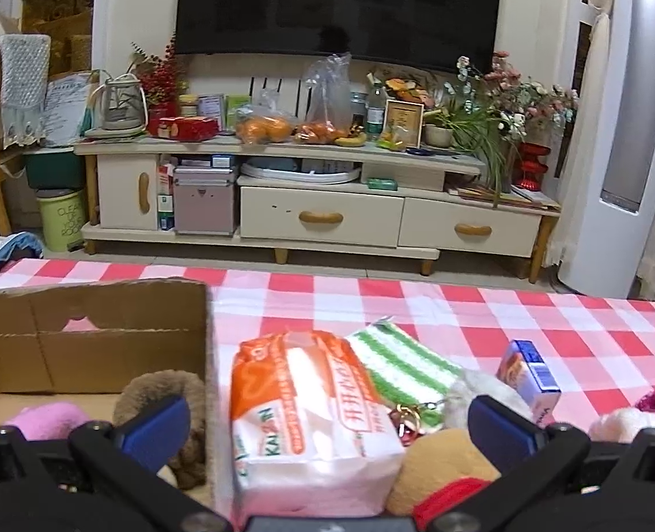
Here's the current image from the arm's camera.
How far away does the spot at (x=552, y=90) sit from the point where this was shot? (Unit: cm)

about 137.0 centimeters

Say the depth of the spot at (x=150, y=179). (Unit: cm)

about 133.3 centimeters

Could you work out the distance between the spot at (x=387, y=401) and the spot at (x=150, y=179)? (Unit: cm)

about 126.5 centimeters

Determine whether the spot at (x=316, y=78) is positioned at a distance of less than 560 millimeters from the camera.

no

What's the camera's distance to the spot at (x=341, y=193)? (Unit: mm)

about 1351 millimeters

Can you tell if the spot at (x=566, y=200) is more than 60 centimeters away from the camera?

yes

